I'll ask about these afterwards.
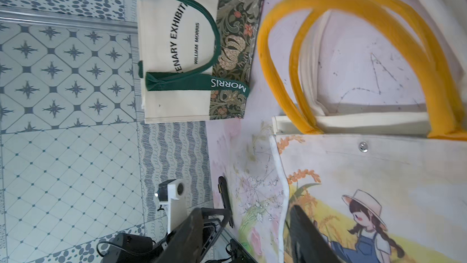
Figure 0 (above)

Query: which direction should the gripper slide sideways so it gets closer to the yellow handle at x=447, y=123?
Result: right
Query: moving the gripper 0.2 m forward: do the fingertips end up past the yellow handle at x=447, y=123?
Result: Yes
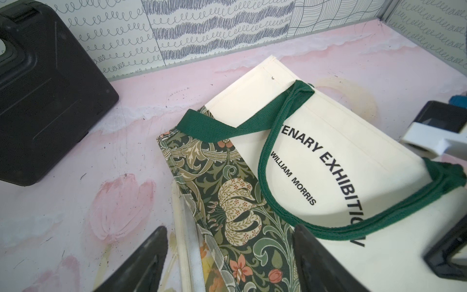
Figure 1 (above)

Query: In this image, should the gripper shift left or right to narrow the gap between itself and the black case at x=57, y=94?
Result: left
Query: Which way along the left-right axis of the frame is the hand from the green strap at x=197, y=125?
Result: right
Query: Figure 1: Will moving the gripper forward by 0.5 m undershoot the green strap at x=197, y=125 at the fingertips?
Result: No
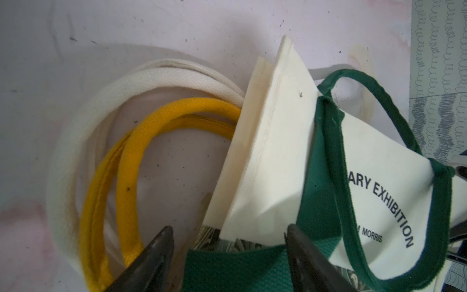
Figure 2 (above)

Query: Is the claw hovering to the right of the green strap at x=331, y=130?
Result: No
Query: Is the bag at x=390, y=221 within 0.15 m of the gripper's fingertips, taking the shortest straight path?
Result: No
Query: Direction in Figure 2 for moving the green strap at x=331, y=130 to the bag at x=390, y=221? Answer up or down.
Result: down
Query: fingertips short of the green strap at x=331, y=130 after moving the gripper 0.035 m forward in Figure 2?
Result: Yes
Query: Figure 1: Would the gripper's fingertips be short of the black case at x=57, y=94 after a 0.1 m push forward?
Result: Yes
